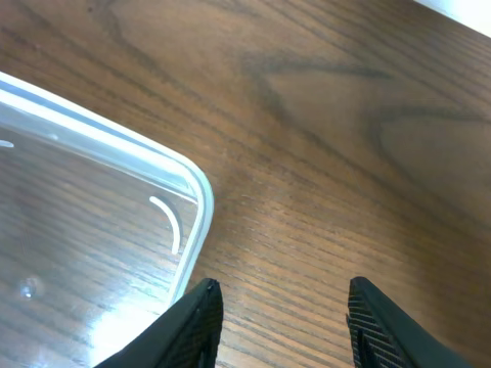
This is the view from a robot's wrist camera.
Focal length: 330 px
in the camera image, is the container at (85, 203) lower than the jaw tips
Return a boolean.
False.

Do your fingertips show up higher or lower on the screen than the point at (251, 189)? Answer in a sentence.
In the photo, the fingertips appear lower than the point at (251, 189).

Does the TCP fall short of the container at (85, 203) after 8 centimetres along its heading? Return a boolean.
true

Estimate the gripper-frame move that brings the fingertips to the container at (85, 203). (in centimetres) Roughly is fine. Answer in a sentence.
Move 12 centimetres to the left, 3 centimetres down and 11 centimetres forward.

